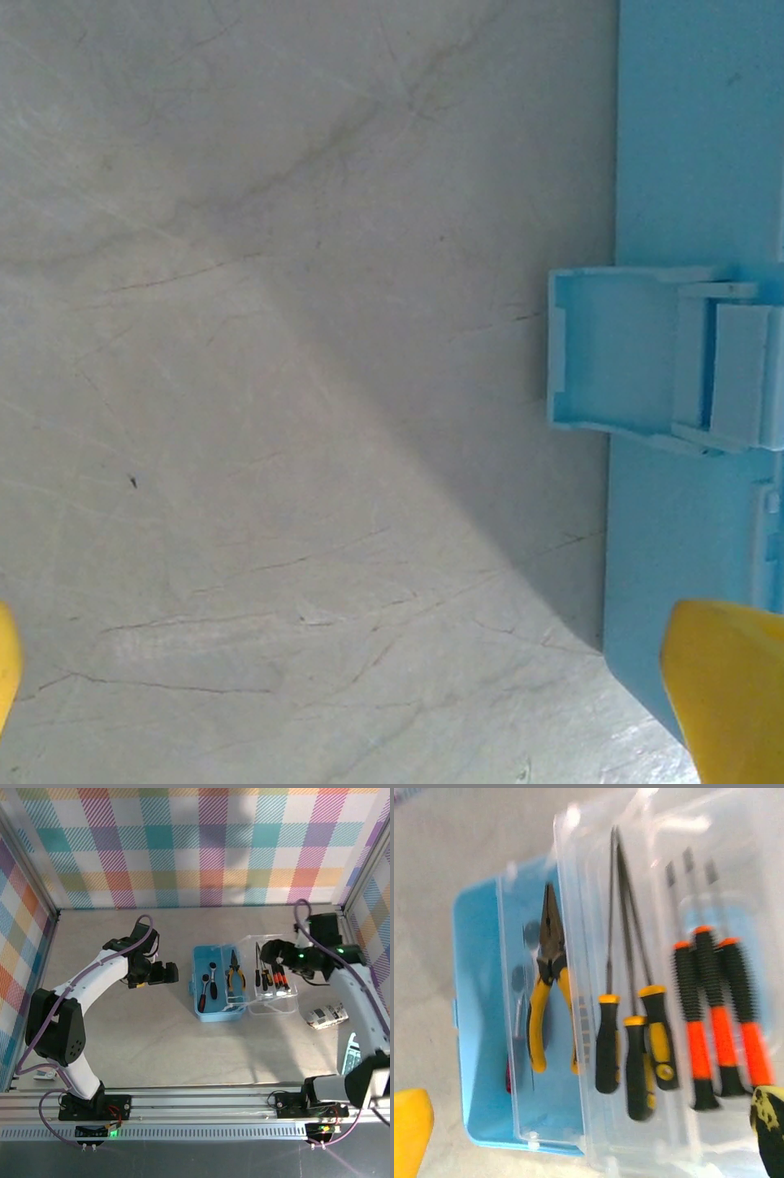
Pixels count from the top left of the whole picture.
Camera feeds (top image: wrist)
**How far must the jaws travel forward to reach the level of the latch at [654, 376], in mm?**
about 87 millimeters

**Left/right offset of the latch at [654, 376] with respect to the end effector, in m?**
0.085 meters right

